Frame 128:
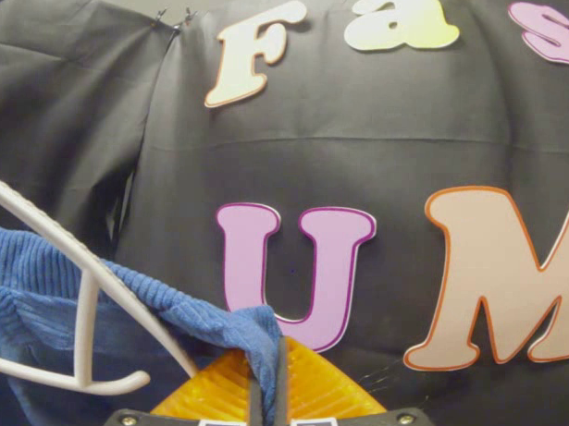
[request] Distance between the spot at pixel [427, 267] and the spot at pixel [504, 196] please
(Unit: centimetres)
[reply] 15.8
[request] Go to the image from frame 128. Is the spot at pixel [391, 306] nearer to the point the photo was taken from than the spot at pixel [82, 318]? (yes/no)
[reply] No.
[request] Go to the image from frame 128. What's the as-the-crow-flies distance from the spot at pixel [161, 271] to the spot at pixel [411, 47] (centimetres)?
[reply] 76.1
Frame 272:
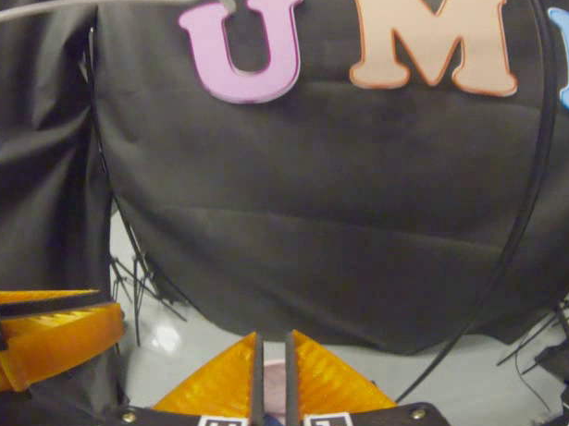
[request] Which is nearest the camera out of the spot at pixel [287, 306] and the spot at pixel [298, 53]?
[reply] spot at pixel [298, 53]
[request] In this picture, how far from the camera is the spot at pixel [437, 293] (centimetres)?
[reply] 71.5
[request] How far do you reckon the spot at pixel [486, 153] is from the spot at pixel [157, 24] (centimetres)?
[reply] 84.4
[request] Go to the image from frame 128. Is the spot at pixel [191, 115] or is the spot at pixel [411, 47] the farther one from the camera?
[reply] spot at pixel [191, 115]
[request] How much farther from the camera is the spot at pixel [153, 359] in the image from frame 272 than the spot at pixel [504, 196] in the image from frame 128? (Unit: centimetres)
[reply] 65.6
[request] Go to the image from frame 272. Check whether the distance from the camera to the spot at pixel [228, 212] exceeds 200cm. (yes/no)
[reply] No.
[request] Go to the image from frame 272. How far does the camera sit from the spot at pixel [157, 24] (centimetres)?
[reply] 54.8
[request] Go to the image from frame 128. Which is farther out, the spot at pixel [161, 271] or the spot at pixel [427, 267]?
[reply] spot at pixel [161, 271]
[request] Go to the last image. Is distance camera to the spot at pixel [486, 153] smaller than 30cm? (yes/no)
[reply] No.
